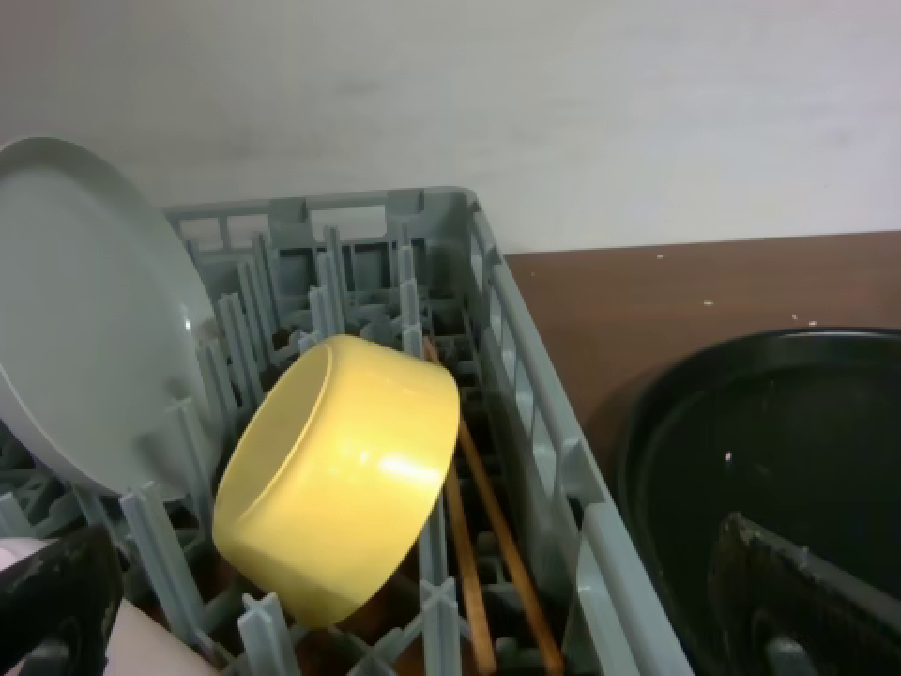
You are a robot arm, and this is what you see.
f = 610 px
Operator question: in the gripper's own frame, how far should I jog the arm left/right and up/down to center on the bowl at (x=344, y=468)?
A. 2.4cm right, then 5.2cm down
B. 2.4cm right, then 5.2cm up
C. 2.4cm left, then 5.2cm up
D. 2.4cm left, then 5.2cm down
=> D.
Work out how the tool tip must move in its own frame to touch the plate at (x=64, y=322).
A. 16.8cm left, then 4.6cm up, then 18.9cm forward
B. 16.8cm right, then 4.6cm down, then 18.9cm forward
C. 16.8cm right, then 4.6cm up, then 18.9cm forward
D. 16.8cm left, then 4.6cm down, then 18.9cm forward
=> D.
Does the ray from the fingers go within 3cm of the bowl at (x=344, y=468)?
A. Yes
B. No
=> B.
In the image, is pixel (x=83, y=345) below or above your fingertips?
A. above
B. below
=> A.
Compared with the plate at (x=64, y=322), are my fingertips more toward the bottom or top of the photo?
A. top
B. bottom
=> B.
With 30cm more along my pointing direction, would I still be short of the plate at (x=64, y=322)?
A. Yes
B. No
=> B.
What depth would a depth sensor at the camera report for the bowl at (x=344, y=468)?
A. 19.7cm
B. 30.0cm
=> A.
